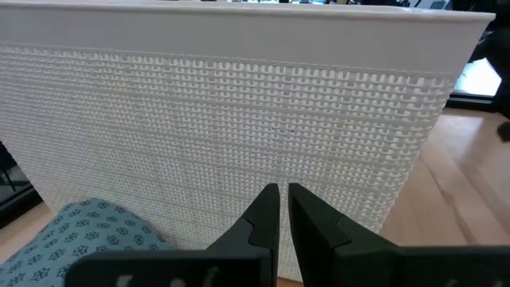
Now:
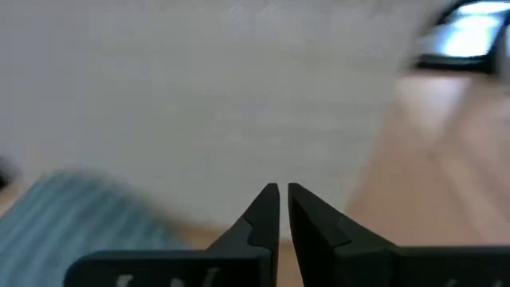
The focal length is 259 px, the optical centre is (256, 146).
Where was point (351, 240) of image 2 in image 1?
on the gripper
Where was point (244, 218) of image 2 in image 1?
on the gripper
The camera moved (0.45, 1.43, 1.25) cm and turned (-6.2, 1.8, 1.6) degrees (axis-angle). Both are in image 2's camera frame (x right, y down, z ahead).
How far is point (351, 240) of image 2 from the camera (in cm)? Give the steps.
Match in image 1: it moves with the camera, so can't triangulate
Estimated depth ≈ 6.0 cm
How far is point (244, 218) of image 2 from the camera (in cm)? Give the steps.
Match in image 1: it moves with the camera, so can't triangulate
Estimated depth ≈ 7.3 cm
